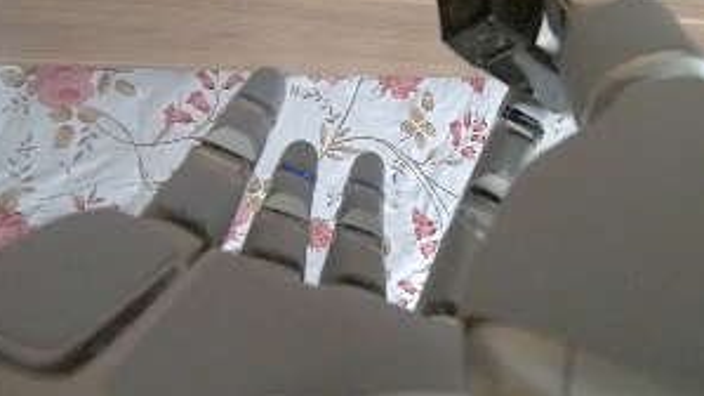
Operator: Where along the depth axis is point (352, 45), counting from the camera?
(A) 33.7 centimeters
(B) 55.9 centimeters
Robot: (B)
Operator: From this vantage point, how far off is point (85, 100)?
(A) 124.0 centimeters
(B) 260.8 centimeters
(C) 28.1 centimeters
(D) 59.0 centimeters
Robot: (D)
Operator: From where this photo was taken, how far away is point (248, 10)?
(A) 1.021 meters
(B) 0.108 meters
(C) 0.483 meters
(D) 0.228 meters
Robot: (C)
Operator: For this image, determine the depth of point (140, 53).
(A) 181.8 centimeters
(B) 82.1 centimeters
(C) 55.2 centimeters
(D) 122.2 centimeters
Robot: (C)
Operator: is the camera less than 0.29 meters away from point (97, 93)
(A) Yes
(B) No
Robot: (B)
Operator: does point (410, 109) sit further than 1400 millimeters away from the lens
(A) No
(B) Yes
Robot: (A)
